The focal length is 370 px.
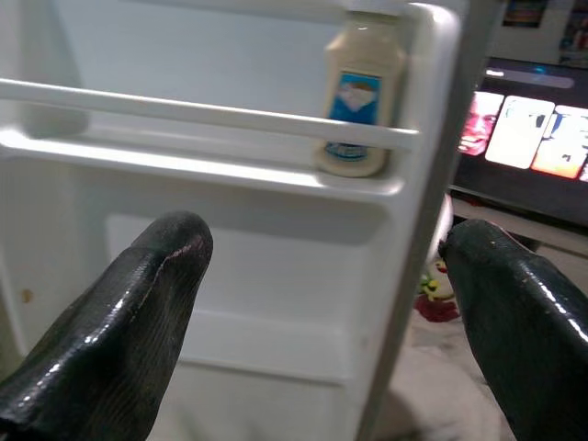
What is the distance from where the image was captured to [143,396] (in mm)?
66

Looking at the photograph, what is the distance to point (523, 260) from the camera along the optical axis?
7.4 cm

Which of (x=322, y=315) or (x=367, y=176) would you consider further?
(x=322, y=315)

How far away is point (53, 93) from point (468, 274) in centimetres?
30.1

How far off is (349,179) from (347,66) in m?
0.08

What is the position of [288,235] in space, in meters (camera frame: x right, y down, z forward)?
(-0.005, 0.019, 0.345)

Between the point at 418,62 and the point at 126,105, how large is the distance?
0.688 ft

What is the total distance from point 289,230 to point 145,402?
27.7 cm

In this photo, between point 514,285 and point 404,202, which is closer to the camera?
point 514,285

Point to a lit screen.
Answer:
(524,129)

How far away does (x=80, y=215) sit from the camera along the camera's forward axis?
0.37 meters

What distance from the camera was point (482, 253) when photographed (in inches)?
3.27

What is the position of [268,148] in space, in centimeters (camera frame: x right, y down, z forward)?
(-2.1, -5.5, 30.7)

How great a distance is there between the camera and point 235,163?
28.7 cm

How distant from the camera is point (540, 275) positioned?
0.227 ft

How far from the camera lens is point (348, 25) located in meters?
0.26

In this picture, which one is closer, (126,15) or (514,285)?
(514,285)

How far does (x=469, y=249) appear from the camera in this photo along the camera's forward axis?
0.09 meters
